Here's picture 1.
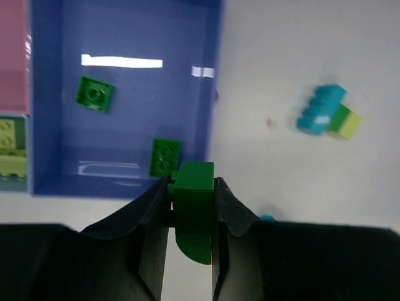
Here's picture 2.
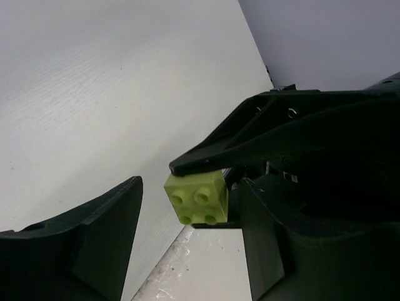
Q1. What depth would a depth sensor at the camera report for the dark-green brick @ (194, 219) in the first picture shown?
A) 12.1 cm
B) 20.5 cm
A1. A)

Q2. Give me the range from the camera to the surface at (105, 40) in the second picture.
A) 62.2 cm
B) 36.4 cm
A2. B)

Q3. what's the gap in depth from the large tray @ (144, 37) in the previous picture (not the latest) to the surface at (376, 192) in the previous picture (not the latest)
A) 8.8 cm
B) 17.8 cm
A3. A)

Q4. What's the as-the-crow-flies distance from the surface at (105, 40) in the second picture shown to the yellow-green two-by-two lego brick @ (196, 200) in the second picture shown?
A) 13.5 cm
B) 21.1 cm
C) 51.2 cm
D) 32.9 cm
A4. D)

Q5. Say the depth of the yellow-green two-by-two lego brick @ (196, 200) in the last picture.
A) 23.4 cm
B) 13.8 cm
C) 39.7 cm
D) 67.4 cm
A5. B)

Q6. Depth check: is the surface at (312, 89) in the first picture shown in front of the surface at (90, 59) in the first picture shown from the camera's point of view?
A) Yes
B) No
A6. B)

